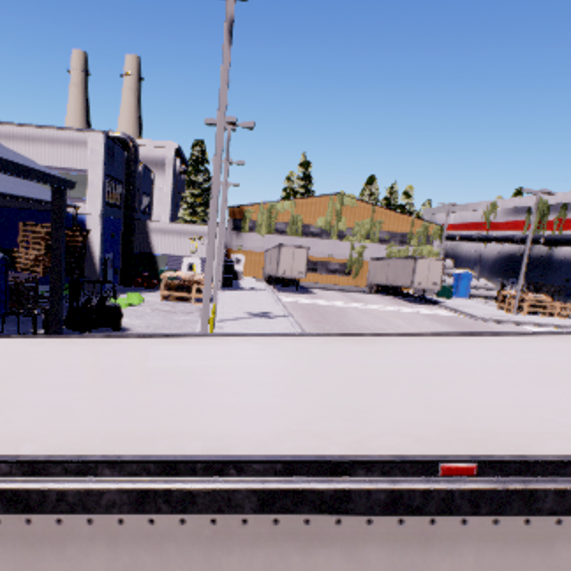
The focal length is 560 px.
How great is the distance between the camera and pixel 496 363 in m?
3.85

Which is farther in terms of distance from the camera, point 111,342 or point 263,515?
point 111,342

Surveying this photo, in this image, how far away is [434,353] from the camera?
13.6 ft

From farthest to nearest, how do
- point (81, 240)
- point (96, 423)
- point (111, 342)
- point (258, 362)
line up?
point (81, 240)
point (111, 342)
point (258, 362)
point (96, 423)

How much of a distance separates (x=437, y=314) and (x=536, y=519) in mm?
45387

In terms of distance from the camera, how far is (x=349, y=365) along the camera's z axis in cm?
372

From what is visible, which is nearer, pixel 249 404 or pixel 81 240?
pixel 249 404

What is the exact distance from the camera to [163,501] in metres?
2.02

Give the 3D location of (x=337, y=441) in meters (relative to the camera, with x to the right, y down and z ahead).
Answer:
(0.21, 0.66, 2.34)

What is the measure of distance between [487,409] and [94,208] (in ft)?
118

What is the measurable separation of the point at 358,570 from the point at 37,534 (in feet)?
4.16

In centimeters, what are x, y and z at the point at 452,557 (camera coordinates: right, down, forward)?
(64, 107, 218)

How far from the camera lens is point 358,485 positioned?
6.90 feet

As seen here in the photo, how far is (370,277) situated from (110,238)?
113 feet

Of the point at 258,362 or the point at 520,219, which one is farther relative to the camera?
the point at 520,219

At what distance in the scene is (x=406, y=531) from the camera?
2.15m

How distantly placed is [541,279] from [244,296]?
32.7m

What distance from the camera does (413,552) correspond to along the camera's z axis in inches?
85.0

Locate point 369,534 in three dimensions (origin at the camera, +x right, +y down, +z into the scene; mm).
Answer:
(319, 973, 2133)

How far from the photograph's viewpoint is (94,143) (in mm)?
35347

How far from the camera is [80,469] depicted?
2.03 metres

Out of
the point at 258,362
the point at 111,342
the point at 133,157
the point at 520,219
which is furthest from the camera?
the point at 520,219

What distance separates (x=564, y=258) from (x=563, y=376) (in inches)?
2277
